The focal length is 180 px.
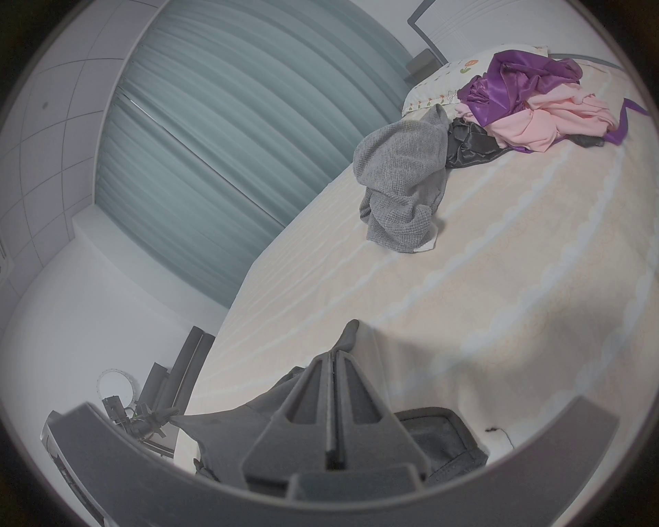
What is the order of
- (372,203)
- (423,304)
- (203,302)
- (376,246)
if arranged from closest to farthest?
(423,304) → (372,203) → (376,246) → (203,302)

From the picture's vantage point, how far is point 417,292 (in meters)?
0.18

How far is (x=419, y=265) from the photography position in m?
0.20

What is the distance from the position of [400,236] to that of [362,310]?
0.344 feet

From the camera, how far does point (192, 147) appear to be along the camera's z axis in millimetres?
1092

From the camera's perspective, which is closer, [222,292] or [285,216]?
[285,216]

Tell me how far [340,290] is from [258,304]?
398 mm

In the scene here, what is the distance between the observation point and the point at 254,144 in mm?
1145

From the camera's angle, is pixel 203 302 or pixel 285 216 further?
pixel 203 302

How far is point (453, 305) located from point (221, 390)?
575 millimetres

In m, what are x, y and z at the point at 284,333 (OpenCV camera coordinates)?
(-0.088, 0.138, 0.330)

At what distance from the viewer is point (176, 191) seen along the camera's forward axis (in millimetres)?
1295

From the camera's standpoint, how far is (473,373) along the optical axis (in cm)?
9.5

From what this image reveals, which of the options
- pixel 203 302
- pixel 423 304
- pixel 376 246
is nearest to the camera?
pixel 423 304

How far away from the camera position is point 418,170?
217 millimetres

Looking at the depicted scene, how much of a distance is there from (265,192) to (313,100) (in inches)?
31.81

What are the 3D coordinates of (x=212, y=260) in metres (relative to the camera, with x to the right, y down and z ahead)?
(-1.318, -0.032, 1.799)

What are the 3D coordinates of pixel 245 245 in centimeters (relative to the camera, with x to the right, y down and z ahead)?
(-84.3, -17.8, 169.8)

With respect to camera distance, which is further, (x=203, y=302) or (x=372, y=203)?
(x=203, y=302)

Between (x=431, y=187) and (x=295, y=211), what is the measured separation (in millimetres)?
1372

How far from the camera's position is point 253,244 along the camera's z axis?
1687 mm

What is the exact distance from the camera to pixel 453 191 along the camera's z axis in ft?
0.72

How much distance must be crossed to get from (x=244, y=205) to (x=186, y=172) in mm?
648
